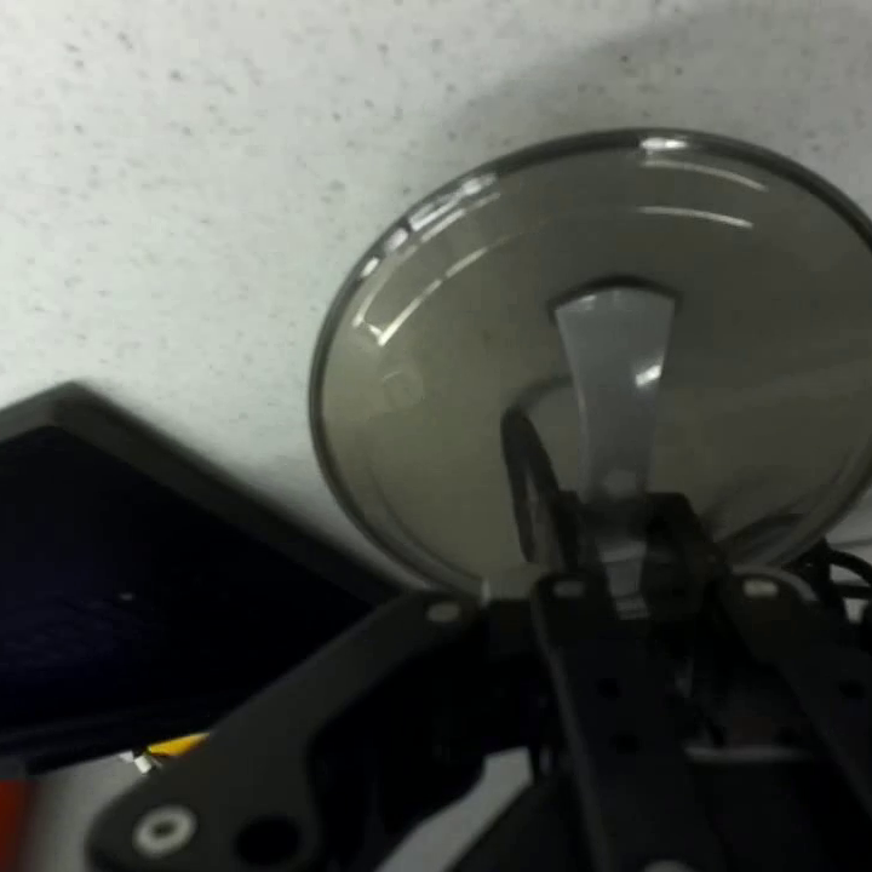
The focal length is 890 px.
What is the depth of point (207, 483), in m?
0.305
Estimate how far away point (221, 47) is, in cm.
17.1
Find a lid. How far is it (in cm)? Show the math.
Location: (649, 256)
Edge pixels: (591, 135), (624, 494)
Span in the image = sqrt((624 - 591)**2 + (494 - 135)**2) = 361 px
True span ~ 6.4 cm
Depth = focal length * true span / span in the image = 890 * 6.4 / 361 = 15.8 cm
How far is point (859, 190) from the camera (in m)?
0.197
